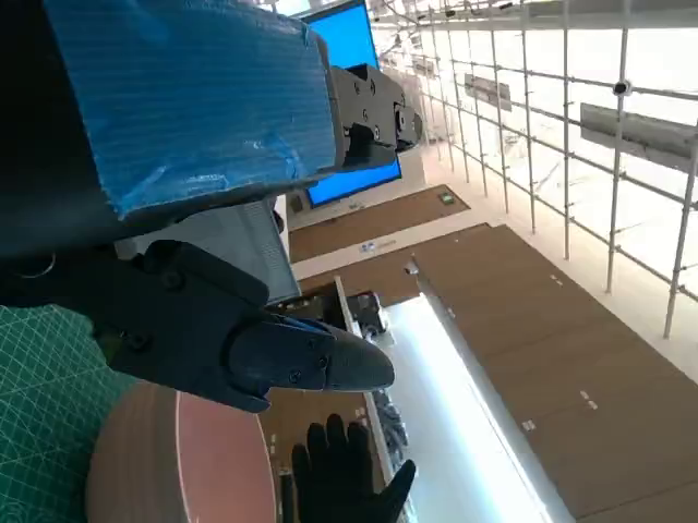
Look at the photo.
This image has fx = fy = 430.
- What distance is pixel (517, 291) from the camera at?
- 3.3 meters.
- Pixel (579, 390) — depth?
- 2.4 meters.
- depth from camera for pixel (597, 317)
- 2.9 meters.
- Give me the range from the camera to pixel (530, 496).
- 2.1 meters.
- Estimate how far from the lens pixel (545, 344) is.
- 2.8 meters.
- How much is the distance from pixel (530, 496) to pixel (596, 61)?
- 2.9 meters.
